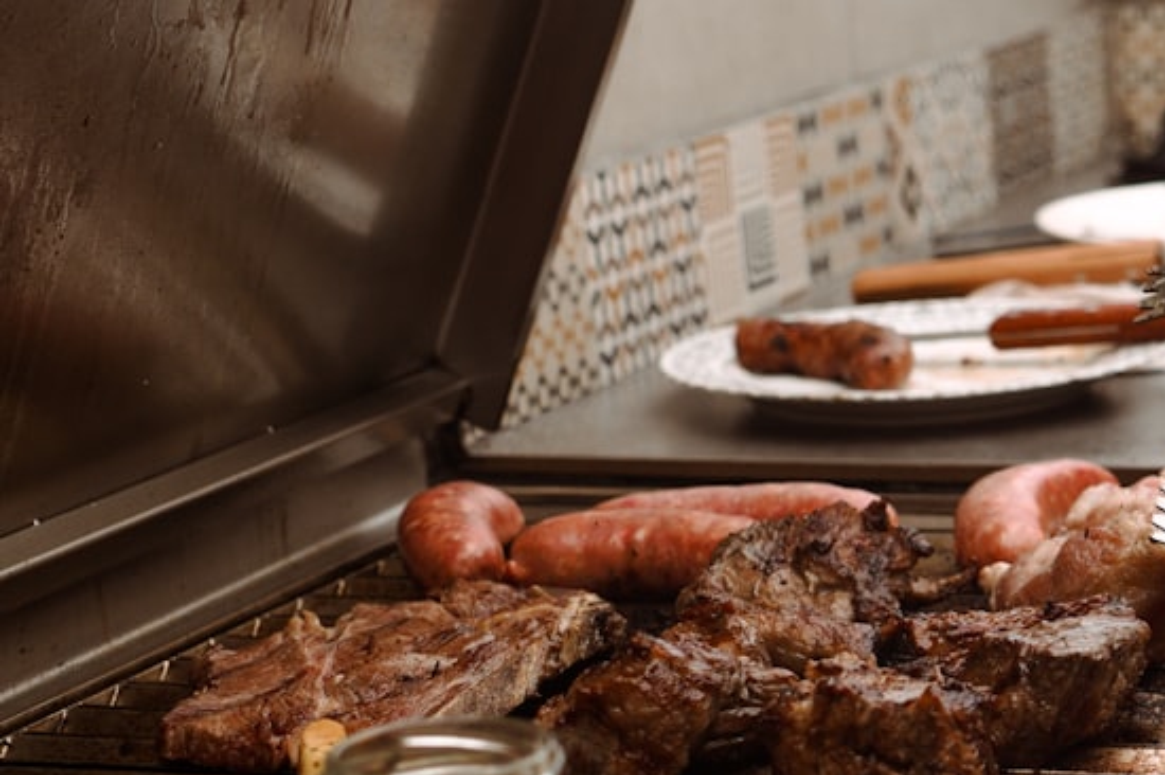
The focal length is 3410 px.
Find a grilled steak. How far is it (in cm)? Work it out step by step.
Location: (384, 670)
Endpoints: (164, 725), (617, 615)
Apparent size = sqrt((617 - 164)**2 + (725 - 615)**2) = 466 px
Physical size ~ 16.8 cm
Depth = focal length * physical size / apparent size = 3410 * 16.8 / 466 = 122.9 cm
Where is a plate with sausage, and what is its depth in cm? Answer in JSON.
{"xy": [899, 365], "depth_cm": 154.1}
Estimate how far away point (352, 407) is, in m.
1.44
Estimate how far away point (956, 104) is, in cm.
219.3
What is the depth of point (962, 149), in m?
2.21
